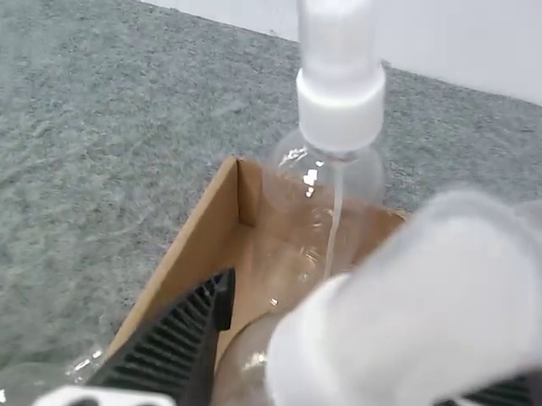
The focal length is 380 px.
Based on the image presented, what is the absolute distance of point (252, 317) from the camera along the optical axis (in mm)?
190

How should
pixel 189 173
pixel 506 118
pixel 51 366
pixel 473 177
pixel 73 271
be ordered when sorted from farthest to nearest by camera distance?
1. pixel 506 118
2. pixel 473 177
3. pixel 189 173
4. pixel 73 271
5. pixel 51 366

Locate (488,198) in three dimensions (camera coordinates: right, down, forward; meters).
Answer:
(0.152, -0.004, 0.279)

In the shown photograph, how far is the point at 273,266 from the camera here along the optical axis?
7.99 inches

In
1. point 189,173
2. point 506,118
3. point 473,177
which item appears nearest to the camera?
point 189,173

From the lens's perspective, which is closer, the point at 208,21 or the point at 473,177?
the point at 473,177

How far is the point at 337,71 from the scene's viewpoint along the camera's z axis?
3.45 inches

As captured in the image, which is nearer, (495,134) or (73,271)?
(73,271)

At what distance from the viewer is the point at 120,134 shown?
0.260 metres

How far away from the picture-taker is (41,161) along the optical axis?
0.235 metres

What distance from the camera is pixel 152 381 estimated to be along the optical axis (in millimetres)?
77

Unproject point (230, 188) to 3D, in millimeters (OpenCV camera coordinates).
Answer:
(-23, -8, 184)

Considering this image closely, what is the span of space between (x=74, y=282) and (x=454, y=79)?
0.353 m

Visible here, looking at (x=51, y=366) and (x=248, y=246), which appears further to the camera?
(x=248, y=246)

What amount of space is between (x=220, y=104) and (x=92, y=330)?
185mm

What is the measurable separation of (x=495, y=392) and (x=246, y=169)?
133mm

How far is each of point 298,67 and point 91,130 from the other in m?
0.184

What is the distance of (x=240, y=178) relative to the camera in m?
0.188

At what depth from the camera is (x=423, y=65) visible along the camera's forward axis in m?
0.359

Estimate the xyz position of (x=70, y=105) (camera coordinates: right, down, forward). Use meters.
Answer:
(-0.148, -0.070, 0.272)

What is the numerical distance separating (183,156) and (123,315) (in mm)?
111

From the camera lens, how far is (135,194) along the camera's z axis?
9.05 inches
